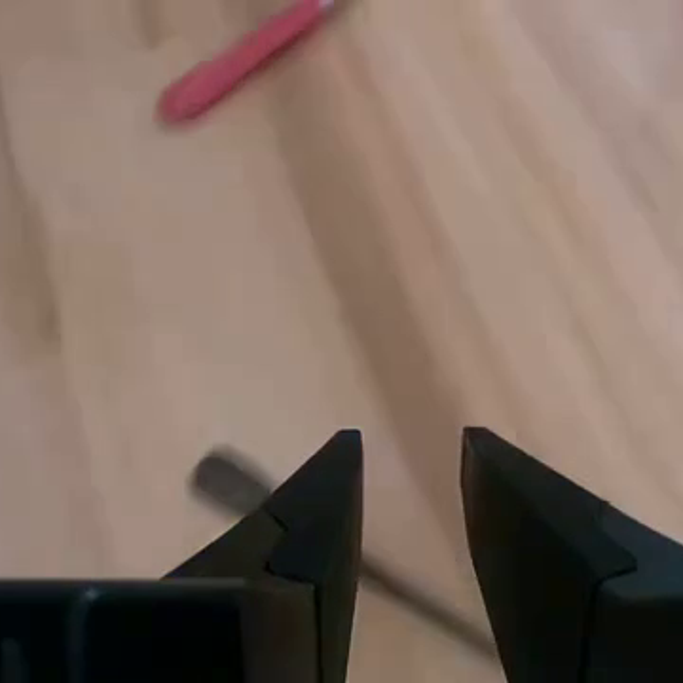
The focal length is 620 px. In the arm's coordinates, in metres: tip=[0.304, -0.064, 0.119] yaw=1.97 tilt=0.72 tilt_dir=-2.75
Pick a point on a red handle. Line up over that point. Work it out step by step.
Red handle: at (243, 61)
Where the gripper would land: (384, 516)
Error right in the picture ≈ -0.065 m
Error up in the picture ≈ 0.204 m
Picture right, in the arm's axes = (cos(yaw), sin(yaw)) = (cos(1.97), sin(1.97)) = (-0.389, 0.921)
Picture up, in the arm's axes = (-sin(yaw), cos(yaw)) = (-0.921, -0.389)
Move = error right × picture right + error up × picture up = -0.065 × (-0.389, 0.921) + 0.204 × (-0.921, -0.389) = (-0.163, -0.139) m
Goal = tip + move = (0.304, -0.064) + (-0.163, -0.139) = (0.141, -0.203) m
Length of the move = √((-0.163)² + (-0.139)²) = 0.214 m
Lined up to begin with (within 0.02 m)? 0.214 ≥ 0.02, so no
